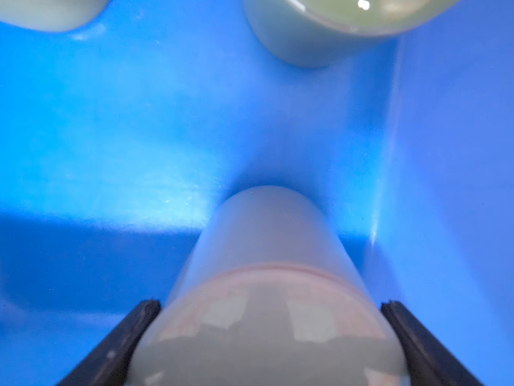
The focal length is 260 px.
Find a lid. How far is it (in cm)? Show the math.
Location: (273, 332)
Opposite edges: (145, 332), (393, 332)
Apparent span = 393 - 145 = 248 px
Actual span ~ 6.8 cm
Depth = focal length * actual span / apparent span = 260 * 6.8 / 248 = 7.1 cm
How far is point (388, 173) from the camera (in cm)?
16.4
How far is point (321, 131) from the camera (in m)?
0.16
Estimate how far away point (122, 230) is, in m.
0.17
